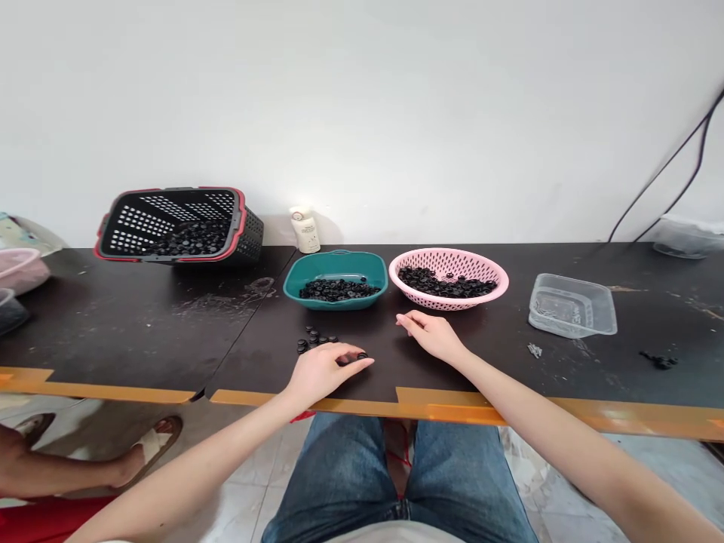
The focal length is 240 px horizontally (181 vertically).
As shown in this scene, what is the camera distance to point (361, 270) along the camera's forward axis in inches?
23.35

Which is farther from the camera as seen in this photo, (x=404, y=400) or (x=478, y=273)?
(x=478, y=273)

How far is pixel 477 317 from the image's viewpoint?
49.1cm

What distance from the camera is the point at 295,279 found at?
523 mm

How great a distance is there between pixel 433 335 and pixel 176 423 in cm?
120.9

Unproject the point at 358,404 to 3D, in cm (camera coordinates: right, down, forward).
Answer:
(-0.7, 25.8, 34.7)

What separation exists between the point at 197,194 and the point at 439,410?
0.76 meters

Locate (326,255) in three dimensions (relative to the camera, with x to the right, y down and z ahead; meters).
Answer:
(-0.090, -0.050, 0.583)

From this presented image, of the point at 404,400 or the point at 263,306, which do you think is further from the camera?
the point at 263,306

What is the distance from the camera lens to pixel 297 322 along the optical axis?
48.4 centimetres

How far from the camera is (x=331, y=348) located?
35.1 cm

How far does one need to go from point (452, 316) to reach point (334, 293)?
0.838 feet

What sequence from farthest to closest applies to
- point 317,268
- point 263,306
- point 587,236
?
point 587,236 > point 317,268 > point 263,306

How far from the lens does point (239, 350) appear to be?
426 millimetres

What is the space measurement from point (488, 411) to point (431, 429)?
0.675ft

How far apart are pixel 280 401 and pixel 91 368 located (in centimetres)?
39.0

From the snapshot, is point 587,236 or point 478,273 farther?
point 587,236

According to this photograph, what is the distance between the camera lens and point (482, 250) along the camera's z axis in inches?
30.14

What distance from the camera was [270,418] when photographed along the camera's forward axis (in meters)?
0.29

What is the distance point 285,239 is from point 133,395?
1.854ft

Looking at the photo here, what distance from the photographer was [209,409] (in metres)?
1.00

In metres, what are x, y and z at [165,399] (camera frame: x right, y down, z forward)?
(-0.309, 0.265, 0.359)

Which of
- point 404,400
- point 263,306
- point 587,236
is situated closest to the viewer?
point 404,400
